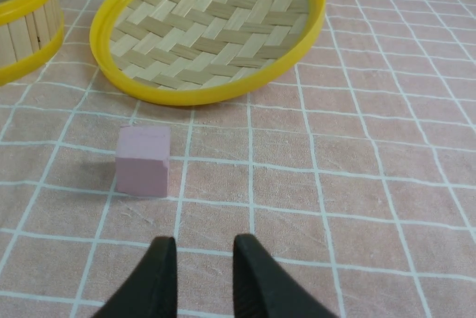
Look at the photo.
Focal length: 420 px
the pink cube length estimate (centimetres) = 5
the pink cube width, estimated (centimetres) = 3
the pink cube depth value (centimetres) = 27
